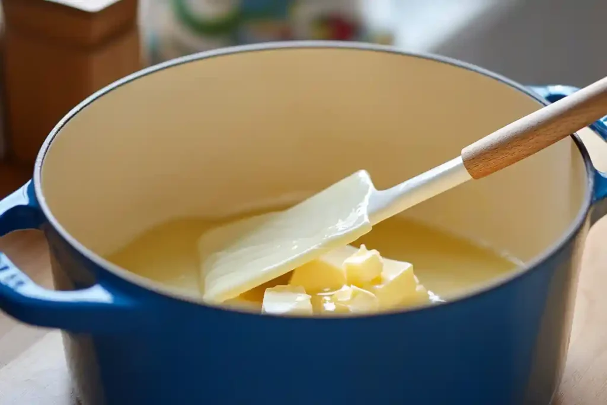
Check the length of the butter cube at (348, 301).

Approximately 1.2 in.

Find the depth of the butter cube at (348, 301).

Close to 22.9 in.

